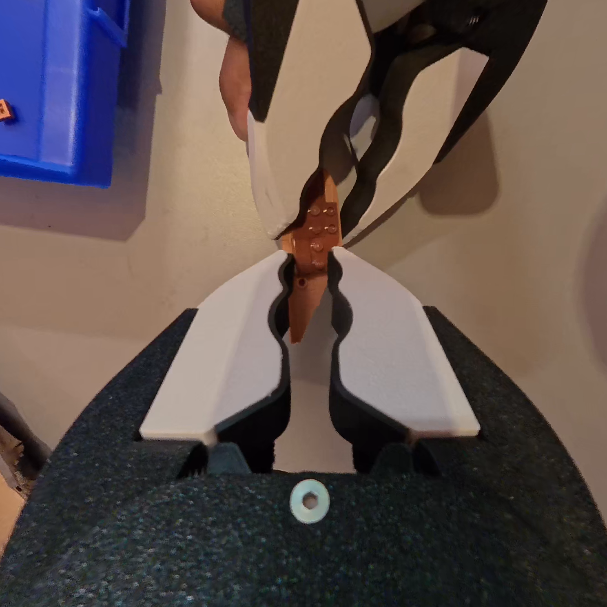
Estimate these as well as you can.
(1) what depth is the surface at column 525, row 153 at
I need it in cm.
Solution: 18
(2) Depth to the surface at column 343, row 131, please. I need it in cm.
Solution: 17
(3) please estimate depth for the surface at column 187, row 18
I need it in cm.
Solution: 16
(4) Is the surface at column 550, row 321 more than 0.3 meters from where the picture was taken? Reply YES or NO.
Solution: NO
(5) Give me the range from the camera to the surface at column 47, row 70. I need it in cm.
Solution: 12
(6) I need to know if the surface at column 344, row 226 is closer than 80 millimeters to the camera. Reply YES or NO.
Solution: NO
